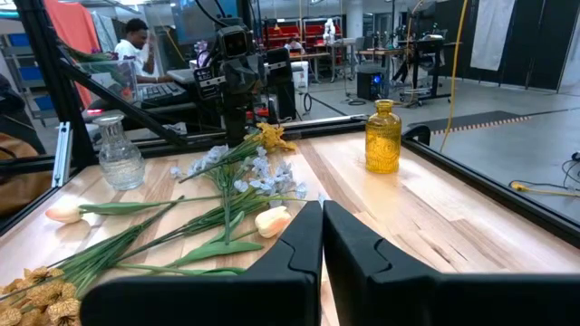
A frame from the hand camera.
sideways offset of the peach tulip bud at (273,218) from fingertips: 3.8 cm left
